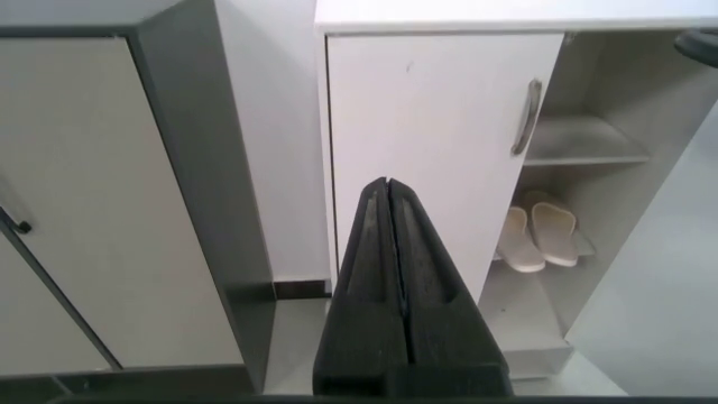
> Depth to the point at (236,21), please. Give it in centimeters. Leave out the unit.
61.6
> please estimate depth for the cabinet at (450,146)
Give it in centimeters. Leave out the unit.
46.2
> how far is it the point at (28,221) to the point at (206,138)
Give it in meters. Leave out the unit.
0.261
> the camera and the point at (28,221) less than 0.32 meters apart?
No
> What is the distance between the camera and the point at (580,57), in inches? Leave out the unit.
26.7
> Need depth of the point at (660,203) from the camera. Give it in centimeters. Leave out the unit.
56.7
